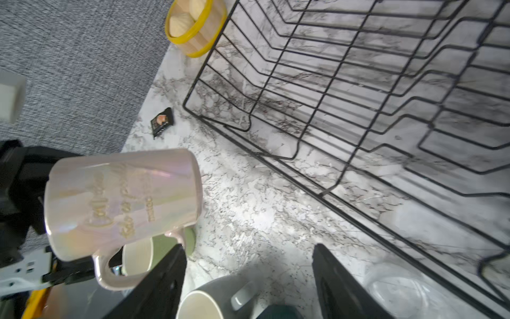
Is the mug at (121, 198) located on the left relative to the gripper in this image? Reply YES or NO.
YES
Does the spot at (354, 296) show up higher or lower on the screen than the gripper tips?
lower
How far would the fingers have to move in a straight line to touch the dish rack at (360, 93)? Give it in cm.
28.4 cm
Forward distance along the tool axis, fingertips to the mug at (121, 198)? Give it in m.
0.056 m
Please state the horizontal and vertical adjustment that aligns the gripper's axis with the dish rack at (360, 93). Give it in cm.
17.0 cm to the right / 4.4 cm up
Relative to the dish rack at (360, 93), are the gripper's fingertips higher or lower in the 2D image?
lower
